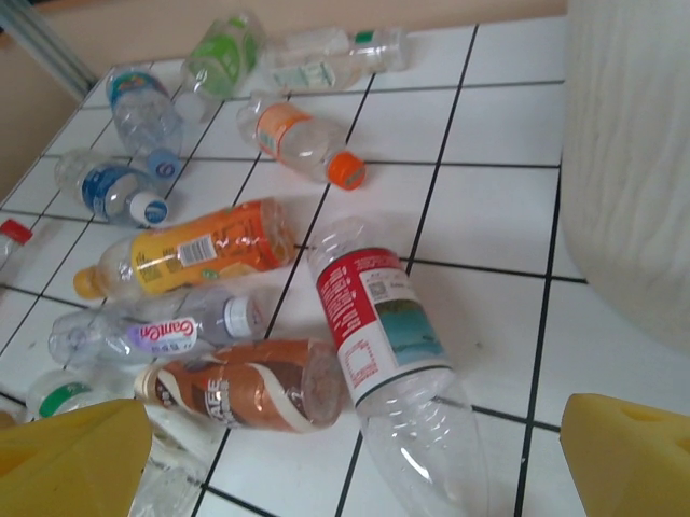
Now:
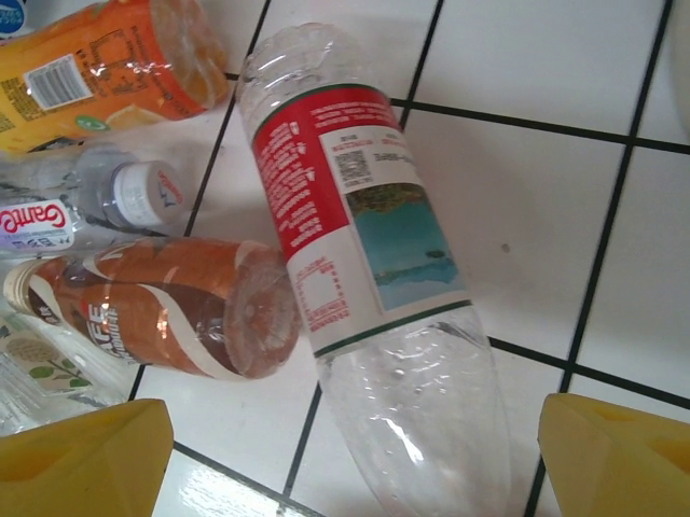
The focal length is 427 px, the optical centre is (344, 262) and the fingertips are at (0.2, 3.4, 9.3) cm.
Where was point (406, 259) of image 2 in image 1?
[410, 339]
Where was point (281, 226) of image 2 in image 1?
[336, 326]
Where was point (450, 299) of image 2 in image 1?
[438, 363]
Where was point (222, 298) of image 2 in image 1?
[301, 367]
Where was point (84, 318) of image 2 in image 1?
[203, 390]
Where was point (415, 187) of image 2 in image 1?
[414, 302]
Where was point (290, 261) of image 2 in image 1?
[341, 347]
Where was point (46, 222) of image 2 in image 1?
[180, 332]
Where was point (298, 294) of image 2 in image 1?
[345, 367]
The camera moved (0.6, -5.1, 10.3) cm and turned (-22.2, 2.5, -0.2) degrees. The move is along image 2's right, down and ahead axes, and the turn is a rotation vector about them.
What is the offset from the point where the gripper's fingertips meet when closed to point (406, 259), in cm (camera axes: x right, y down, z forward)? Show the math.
In image 1: (410, 339)
Lens distortion: small
With the camera's turn undone = (410, 339) rotated by (22.2, -2.5, 0.2) degrees = (391, 172)
Parallax in y = 172 − 259 = -87 px
Pixels from centre = 172 − 262 = -90 px
Depth = (focal length × move down − pixels from centre × move ahead) / parallax = (427 × (-5.1) − (-90) × 10.3) / (-87) = (-2177.7 − (-927)) / (-87) = -1250.7 / (-87) = 14.4 cm
Right of the camera = (x − centre x) × depth / focal length = (406 − 344) × 14.4 / 427 = 2.1 cm
Down from the camera = (y − centre y) × depth / focal length = (259 − 262) × 14.4 / 427 = -0.1 cm
Offset = (right, down, depth) − fingertips = (2.1, -0.1, 14.4) − (0.2, 3.4, 9.3) = (1.9, -3.5, 5.1) cm
Between the fingers? no
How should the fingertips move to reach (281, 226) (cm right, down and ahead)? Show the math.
In image 1: (336, 326)
Lens distortion: small
With the camera's turn undone = (336, 326) rotated by (22.2, -2.5, 0.2) degrees = (317, 158)
Parallax in y = 158 − 226 = -68 px
Pixels from centre = 158 − 262 = -104 px
Depth = (focal length × move down − pixels from centre × move ahead) / parallax = (427 × (-5.1) − (-104) × 10.3) / (-68) = (-2177.7 − (-1071.2)) / (-68) = -1106.5 / (-68) = 16.3 cm
Right of the camera = (x − centre x) × depth / focal length = (281 − 344) × 16.3 / 427 = -2.4 cm
Down from the camera = (y − centre y) × depth / focal length = (226 − 262) × 16.3 / 427 = -1.4 cm
Offset = (right, down, depth) − fingertips = (-2.4, -1.4, 16.3) − (0.2, 3.4, 9.3) = (-2.6, -4.8, 7.0) cm
Between the fingers? no
